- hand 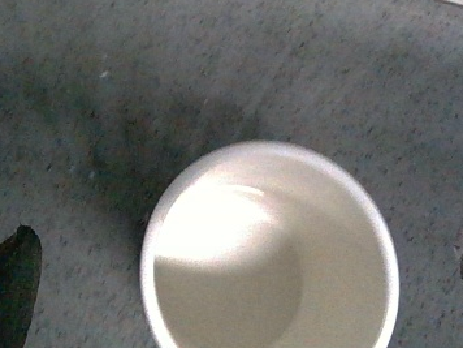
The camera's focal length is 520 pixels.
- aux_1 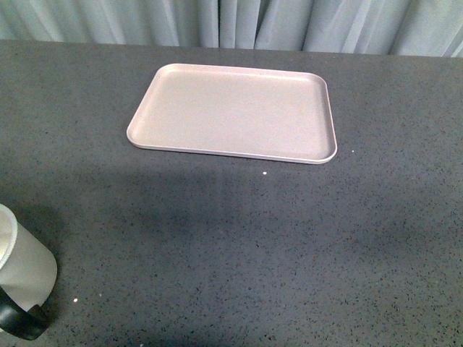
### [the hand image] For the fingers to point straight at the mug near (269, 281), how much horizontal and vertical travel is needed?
right 25 mm / down 116 mm

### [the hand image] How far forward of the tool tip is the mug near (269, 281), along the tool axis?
~105 mm

